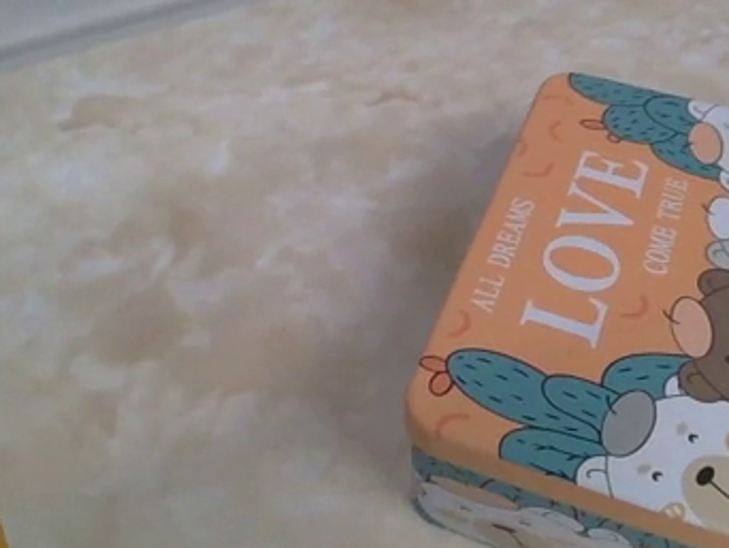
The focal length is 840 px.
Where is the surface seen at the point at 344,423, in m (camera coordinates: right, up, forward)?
(-0.007, -0.057, 0.325)

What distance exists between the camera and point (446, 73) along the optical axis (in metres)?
0.45

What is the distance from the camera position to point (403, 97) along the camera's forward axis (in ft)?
1.44

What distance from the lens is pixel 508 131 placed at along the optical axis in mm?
421

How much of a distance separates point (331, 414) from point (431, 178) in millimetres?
133

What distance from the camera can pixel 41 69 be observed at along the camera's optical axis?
467mm

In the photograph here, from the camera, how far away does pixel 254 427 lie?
326 mm

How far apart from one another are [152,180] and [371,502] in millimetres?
196

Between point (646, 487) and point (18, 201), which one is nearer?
point (646, 487)

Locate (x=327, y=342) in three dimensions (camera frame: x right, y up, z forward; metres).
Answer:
(-0.015, -0.028, 0.348)

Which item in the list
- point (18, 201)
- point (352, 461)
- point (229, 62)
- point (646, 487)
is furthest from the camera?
point (229, 62)

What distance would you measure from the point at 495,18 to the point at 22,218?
27.7cm

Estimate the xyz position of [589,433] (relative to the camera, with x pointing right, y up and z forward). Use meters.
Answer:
(0.064, -0.045, 0.236)

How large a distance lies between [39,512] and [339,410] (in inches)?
4.47

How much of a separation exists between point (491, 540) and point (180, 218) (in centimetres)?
20.5

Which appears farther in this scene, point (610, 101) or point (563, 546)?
point (610, 101)

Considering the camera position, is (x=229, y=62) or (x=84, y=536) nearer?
(x=84, y=536)

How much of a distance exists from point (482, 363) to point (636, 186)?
94 millimetres

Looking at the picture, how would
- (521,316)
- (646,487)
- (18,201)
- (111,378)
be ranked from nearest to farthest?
1. (646,487)
2. (521,316)
3. (111,378)
4. (18,201)

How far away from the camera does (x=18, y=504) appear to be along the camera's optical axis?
1.025 feet

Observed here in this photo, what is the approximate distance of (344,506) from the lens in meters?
0.30

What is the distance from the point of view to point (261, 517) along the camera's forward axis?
304 mm

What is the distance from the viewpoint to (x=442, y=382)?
24.9cm
